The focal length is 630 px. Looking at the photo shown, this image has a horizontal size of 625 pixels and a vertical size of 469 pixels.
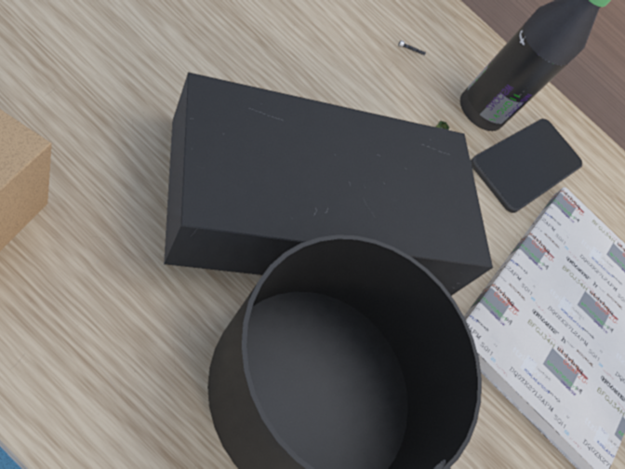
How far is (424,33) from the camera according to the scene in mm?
739

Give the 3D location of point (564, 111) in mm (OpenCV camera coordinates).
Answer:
(312, -153, 774)

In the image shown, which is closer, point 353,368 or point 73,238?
point 73,238

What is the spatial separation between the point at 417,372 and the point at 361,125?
0.692ft

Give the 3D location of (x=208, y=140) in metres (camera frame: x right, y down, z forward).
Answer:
(-0.077, -0.070, 0.467)

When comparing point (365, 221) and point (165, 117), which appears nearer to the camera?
point (365, 221)

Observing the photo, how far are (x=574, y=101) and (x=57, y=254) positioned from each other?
2.389ft

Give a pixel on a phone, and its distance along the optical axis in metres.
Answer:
(526, 165), 0.685 metres

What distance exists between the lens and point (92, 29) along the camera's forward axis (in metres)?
0.56

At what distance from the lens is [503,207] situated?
0.65 meters

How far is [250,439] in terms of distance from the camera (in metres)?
0.38

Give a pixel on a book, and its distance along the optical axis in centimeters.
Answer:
(572, 330), 58.6 centimeters

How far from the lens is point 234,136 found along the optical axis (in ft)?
1.57

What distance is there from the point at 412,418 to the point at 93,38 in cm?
42.0

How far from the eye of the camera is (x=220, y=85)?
497 millimetres

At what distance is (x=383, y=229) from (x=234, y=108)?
0.15 metres

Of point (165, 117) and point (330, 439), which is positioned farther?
point (165, 117)

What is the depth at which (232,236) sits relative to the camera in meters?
0.44

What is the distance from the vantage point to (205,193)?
445 mm
